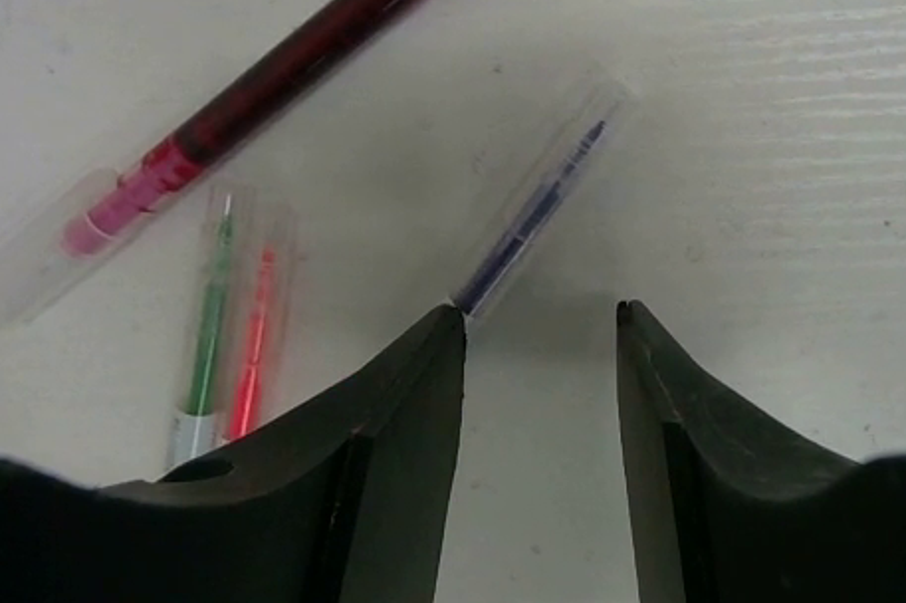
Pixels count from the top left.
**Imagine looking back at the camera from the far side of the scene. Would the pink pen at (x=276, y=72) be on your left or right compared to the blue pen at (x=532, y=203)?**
right

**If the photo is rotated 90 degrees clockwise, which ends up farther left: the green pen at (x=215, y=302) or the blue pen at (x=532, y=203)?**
the green pen

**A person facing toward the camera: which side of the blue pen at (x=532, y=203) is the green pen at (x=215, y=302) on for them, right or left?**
right

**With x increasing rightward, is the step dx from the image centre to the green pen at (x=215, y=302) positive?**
no

